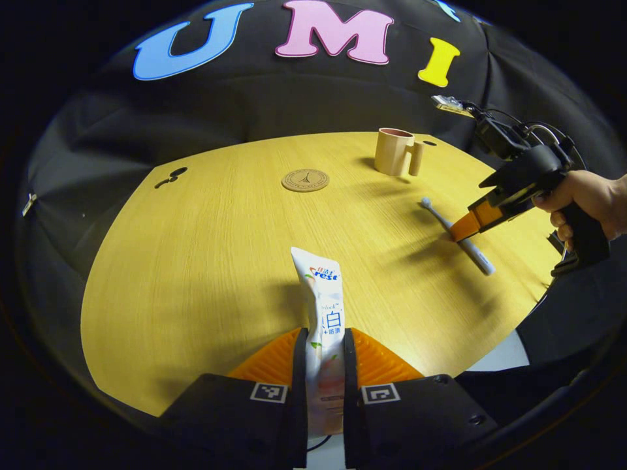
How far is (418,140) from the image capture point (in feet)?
2.015

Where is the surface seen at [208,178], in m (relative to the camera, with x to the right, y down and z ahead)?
(-0.236, -0.144, 0.412)

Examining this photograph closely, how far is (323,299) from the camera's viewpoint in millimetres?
132

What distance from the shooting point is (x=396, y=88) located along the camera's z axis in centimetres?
49.2

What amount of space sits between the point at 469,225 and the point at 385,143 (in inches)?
9.73

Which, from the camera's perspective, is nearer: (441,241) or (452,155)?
(441,241)

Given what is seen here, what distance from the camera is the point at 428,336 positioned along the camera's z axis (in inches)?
6.83

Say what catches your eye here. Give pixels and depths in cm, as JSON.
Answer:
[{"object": "white toothpaste tube", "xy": [323, 307], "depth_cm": 12.9}]

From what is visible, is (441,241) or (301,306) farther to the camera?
(441,241)

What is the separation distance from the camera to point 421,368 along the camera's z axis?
148 mm

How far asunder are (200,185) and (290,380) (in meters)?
0.440

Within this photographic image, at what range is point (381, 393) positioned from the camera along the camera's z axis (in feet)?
0.186

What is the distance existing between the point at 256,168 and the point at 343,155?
215 millimetres

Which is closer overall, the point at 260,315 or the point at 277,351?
the point at 277,351

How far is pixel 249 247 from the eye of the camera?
27.0cm

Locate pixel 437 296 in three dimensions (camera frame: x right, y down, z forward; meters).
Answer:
(0.148, 0.084, 0.208)

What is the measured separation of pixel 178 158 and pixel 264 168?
1.151 feet

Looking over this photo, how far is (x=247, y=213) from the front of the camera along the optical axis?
1.054 ft
